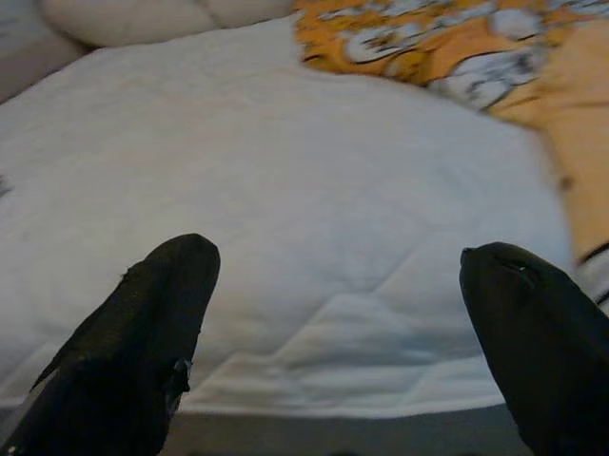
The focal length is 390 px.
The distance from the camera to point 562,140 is 39.8 centimeters.
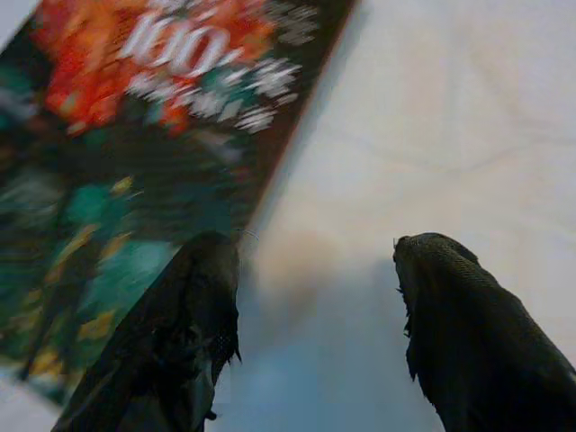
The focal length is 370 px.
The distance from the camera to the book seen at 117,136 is 14.7 centimeters.
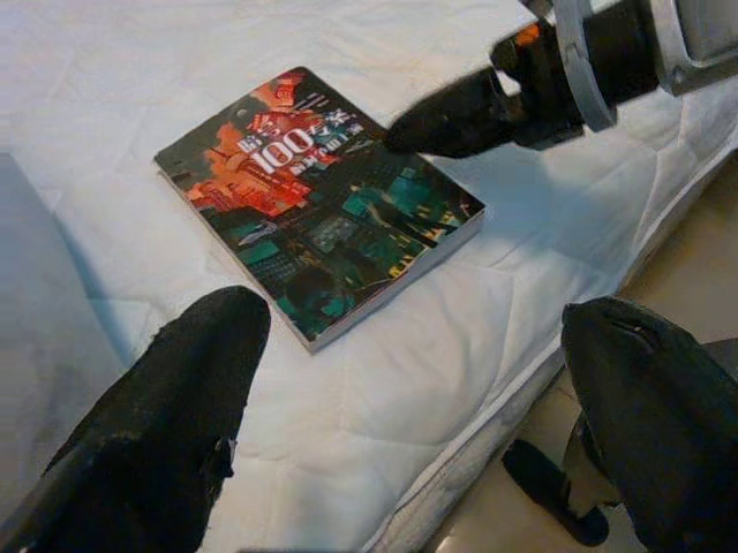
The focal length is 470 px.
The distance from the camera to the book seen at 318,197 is 32.2 centimeters.
